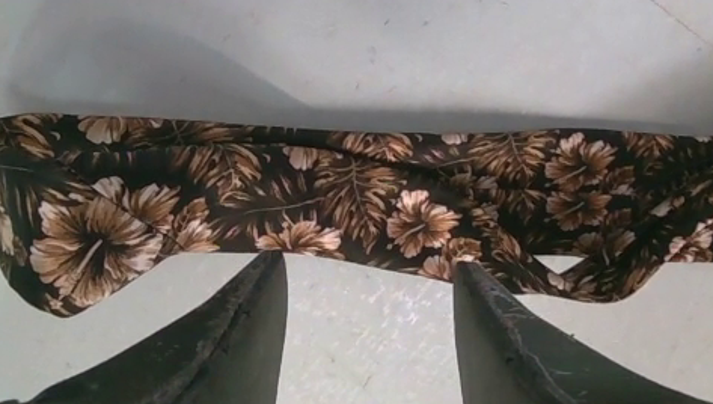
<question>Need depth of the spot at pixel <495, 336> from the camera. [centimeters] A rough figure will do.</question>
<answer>Close to 10 cm.</answer>
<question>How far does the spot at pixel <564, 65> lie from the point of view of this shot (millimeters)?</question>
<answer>About 199 mm from the camera.</answer>
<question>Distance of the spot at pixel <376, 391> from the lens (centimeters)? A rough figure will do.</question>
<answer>It's 25 cm away.</answer>
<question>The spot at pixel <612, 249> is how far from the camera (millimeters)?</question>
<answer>Roughly 219 mm from the viewpoint.</answer>
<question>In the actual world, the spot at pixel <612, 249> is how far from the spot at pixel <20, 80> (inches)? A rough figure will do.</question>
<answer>~7 in</answer>
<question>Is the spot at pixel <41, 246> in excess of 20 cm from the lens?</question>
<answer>No</answer>
